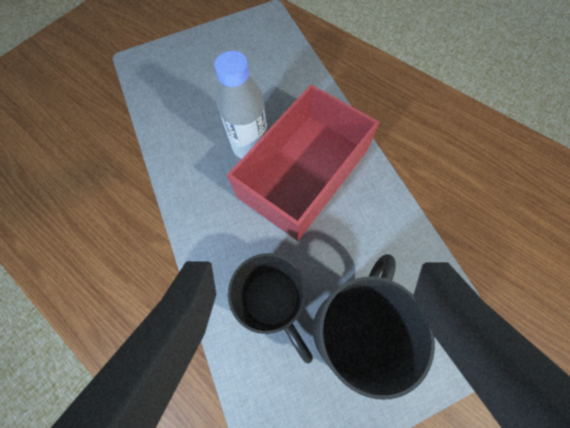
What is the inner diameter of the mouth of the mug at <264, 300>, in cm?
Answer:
6.8
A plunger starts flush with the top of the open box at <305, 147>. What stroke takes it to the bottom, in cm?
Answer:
5.5
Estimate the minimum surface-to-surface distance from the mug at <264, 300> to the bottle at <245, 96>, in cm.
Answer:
13.7
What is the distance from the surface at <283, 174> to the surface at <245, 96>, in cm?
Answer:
12.0
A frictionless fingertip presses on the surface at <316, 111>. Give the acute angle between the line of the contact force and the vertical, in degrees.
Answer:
90
